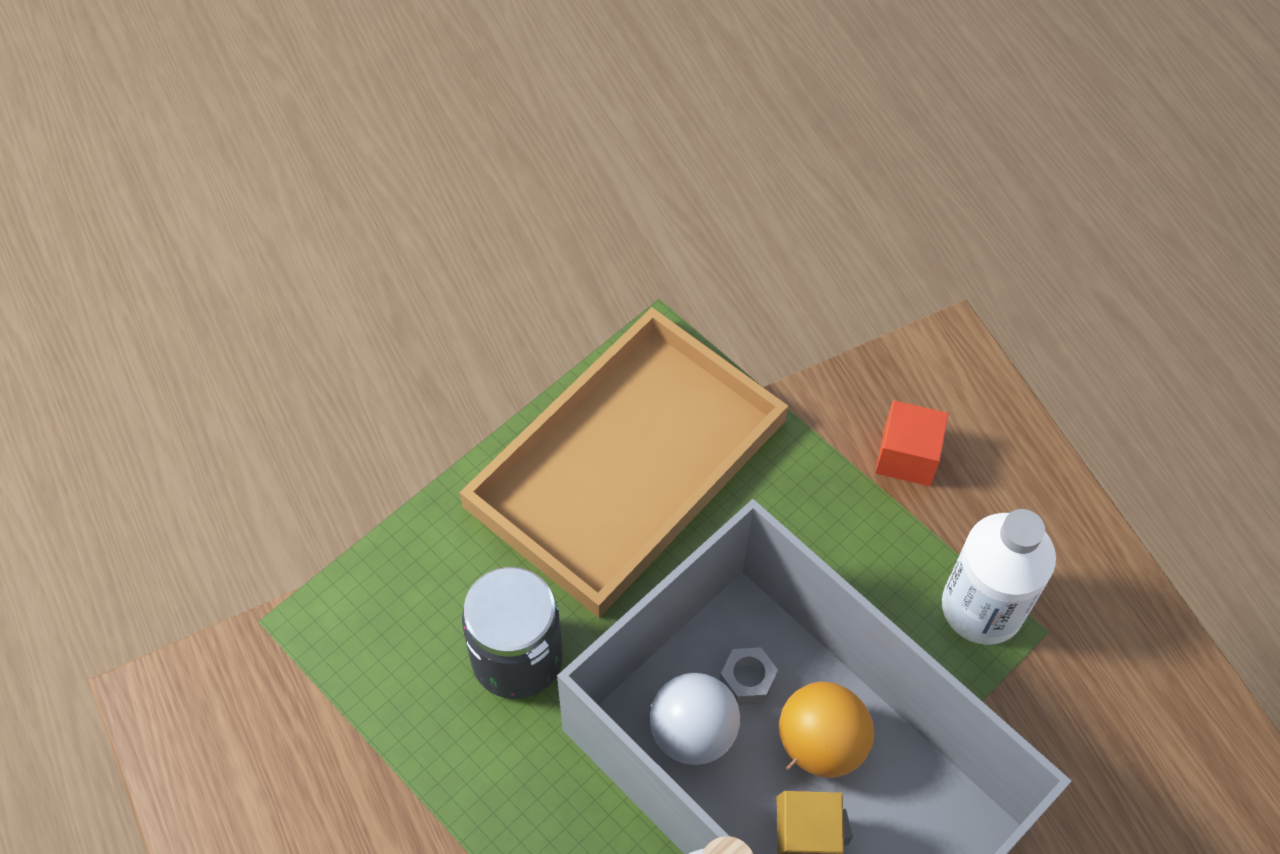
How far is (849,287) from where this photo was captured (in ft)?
8.271

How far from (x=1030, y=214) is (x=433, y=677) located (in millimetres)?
1700

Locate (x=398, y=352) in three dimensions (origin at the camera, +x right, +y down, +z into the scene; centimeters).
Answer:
(-38.2, -11.8, 245.0)

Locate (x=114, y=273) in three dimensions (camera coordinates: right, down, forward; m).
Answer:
(-0.854, -0.250, 2.518)

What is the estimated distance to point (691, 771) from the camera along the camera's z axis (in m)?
1.176

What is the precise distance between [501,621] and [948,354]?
1.605 feet

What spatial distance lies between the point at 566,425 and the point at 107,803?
3.715 feet

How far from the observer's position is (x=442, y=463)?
2.353m

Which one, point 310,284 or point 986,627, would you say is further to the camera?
point 310,284

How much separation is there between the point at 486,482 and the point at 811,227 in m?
1.418

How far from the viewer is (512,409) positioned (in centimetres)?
240.1

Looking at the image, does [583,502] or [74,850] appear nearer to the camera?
[583,502]

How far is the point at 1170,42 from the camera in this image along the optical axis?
2.792 m

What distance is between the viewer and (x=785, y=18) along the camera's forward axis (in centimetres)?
281.0

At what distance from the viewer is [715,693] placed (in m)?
1.125

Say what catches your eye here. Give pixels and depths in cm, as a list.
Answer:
- ball (694, 718): 111.3 cm

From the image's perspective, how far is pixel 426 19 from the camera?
110.18 inches

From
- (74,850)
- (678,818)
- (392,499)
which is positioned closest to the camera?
(678,818)
